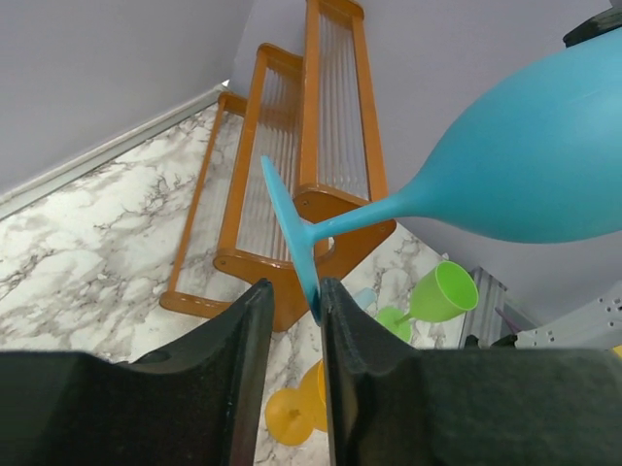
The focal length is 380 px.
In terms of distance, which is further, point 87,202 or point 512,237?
point 87,202

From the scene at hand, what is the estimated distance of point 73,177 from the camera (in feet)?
1.908

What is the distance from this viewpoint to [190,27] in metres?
0.648

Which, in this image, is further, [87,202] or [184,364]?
[87,202]

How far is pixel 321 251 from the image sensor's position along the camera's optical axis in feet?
1.406

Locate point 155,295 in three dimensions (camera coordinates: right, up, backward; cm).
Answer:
(-22.5, -8.2, -53.8)

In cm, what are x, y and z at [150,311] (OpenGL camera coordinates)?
(-22.7, -10.1, -52.3)

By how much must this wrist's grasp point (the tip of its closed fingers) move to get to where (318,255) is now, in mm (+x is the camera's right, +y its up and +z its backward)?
(11, -1, -281)

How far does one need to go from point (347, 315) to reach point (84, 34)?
556 millimetres

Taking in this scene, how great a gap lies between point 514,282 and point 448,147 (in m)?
0.867

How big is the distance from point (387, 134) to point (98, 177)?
55.7 cm

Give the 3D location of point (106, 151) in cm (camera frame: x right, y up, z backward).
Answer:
(-34.9, 14.5, -63.4)

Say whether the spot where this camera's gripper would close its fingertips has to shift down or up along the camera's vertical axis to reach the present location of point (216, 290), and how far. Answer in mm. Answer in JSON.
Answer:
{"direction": "down", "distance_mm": 62}

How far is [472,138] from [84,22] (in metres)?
0.526

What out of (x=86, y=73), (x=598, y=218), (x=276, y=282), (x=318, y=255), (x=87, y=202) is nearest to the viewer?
(x=598, y=218)

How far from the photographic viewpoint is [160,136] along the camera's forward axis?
2.314 feet

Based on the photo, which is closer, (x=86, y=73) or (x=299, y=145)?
(x=299, y=145)

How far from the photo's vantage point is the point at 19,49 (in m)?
0.421

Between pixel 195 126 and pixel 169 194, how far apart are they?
19.1 cm

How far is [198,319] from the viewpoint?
21.51 inches

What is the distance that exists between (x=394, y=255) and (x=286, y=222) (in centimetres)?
68.5

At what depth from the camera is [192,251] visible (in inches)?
23.66

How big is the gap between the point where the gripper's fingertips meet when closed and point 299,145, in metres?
0.271

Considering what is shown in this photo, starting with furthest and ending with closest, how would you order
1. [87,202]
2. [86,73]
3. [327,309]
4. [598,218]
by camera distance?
[87,202] → [86,73] → [598,218] → [327,309]

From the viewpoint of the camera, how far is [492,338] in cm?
80.5

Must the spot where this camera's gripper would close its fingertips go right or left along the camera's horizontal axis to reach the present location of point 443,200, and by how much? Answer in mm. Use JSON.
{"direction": "right", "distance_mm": 58}

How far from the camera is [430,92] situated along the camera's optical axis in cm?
72.8
